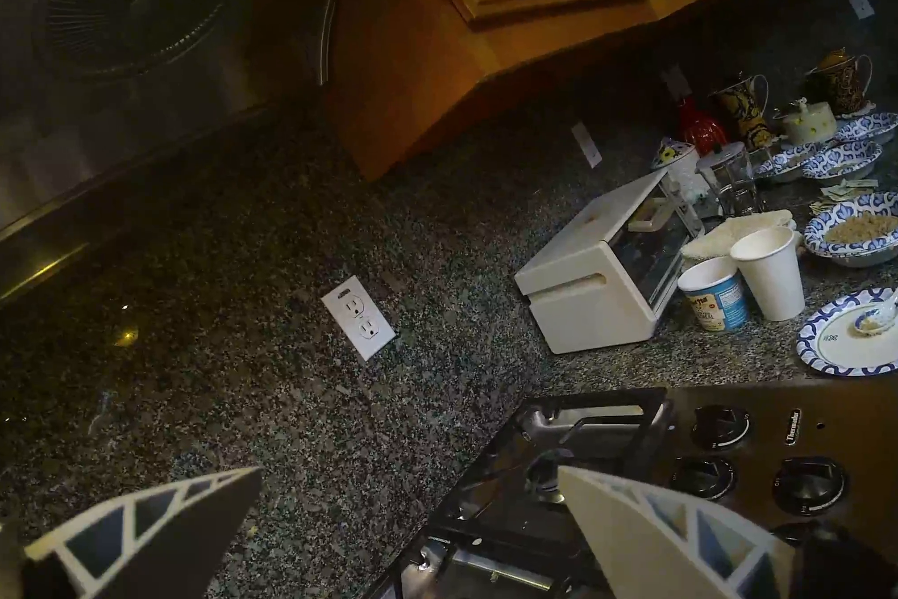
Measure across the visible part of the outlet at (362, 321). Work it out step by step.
Physical size ~ 11.1 cm
Edge pixels: (337, 286), (380, 347)
Size in pixels = sqrt((380 - 337)**2 + (347 - 286)**2) = 75 px
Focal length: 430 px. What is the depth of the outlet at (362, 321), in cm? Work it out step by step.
Distance from the camera = focal length * physical size / size in pixels = 430 * 11.1 / 75 = 63.6 cm
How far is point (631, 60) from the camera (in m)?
1.279
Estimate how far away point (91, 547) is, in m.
0.066
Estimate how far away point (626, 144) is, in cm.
116.0
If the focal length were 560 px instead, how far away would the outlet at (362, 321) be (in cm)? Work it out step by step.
Distance from the camera = focal length * physical size / size in pixels = 560 * 11.1 / 75 = 82.9 cm
